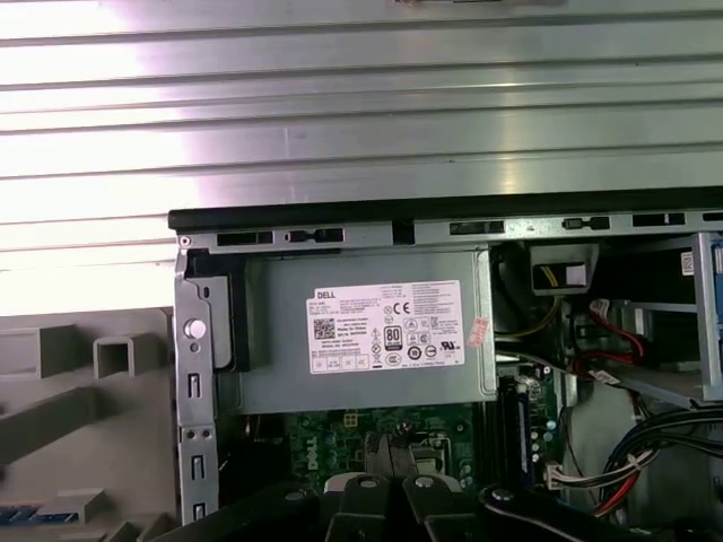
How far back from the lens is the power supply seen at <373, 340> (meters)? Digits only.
0.224
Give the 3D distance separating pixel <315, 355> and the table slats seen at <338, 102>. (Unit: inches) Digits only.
9.9
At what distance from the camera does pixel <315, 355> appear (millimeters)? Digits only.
223
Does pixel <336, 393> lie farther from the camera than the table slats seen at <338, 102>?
no
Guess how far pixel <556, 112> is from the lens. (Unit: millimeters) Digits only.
390
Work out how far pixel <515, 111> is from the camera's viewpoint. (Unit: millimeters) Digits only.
389
